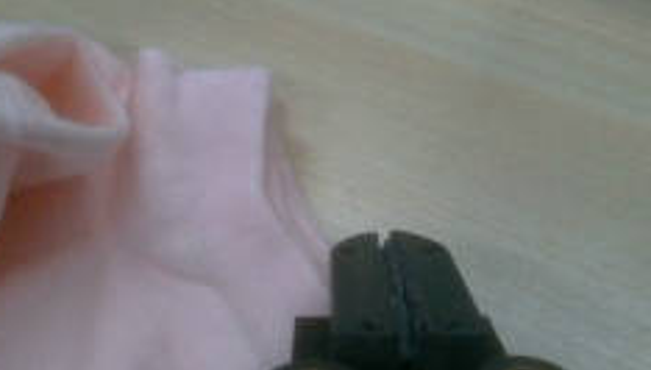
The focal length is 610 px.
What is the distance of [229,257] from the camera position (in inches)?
3.97

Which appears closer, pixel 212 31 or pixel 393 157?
pixel 393 157

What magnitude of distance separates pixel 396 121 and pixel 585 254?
0.162ft

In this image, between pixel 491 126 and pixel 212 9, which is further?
pixel 212 9

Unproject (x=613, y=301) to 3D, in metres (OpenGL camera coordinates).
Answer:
(0.053, -0.022, -0.110)

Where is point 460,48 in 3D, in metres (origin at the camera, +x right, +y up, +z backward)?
(0.031, 0.031, -0.143)

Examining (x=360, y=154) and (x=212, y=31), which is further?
(x=212, y=31)

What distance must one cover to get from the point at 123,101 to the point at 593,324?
0.100m

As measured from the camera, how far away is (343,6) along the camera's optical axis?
0.156m

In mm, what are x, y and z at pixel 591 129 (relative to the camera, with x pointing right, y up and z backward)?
(55, 11, -127)

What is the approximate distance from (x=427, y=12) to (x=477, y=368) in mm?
102

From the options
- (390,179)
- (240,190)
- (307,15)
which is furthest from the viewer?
(307,15)

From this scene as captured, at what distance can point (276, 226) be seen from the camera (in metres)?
0.103

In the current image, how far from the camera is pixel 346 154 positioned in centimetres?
13.7

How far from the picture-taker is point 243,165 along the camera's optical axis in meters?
0.110

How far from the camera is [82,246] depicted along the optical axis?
0.376ft

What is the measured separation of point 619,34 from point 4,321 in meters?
0.140

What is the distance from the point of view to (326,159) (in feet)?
0.449

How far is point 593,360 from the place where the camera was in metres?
0.106

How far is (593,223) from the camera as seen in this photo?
0.385 ft

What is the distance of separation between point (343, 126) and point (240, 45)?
3.8cm

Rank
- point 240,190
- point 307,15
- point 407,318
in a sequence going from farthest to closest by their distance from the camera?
1. point 307,15
2. point 240,190
3. point 407,318

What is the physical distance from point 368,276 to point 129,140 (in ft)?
0.188
